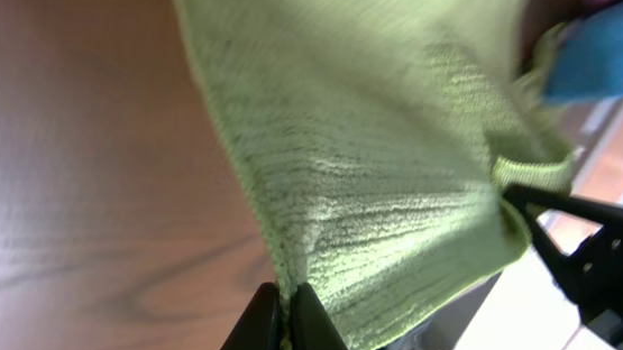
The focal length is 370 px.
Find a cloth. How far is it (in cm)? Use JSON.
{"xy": [595, 73], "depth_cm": 40.2}
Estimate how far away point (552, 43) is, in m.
0.415
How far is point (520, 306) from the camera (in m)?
3.043
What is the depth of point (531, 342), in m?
2.978
